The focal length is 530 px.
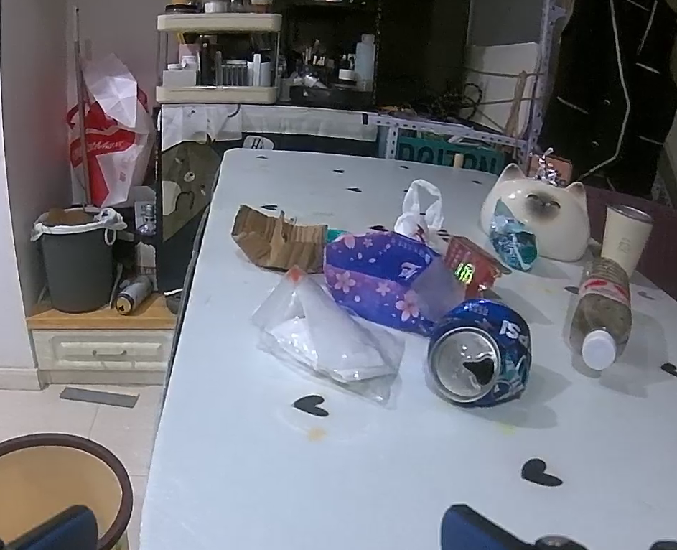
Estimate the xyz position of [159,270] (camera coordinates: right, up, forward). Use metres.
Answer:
(-0.526, 0.024, 1.532)

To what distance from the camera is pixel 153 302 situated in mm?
1557

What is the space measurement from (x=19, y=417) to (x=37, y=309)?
341mm

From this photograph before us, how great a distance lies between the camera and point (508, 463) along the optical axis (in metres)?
0.339

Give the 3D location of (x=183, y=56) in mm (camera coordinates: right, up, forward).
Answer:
(-398, 613, 1338)

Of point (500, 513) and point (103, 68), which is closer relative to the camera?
point (500, 513)

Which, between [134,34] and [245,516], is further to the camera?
[134,34]

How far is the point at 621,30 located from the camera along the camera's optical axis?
127.2 cm

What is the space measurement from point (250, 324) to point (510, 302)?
12.01 inches

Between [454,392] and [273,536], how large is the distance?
182 millimetres

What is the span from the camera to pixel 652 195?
1501mm

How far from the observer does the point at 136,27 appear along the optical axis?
1596 mm

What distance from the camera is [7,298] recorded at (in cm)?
137.5

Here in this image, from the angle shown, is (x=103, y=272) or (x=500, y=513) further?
(x=103, y=272)

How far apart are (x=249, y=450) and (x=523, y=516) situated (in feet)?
0.590

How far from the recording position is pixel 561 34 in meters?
1.281

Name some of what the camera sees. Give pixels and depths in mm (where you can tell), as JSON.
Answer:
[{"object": "paper cup", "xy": [624, 238], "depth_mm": 723}, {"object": "white table", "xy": [333, 490], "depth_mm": 299}, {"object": "crushed blue can", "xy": [480, 349], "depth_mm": 383}, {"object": "plastic bottle", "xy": [601, 309], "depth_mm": 482}, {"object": "clear plastic bag", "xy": [326, 338]}, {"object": "purple flowered packet", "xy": [380, 281], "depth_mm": 495}]

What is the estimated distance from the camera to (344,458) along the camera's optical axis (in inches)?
12.84
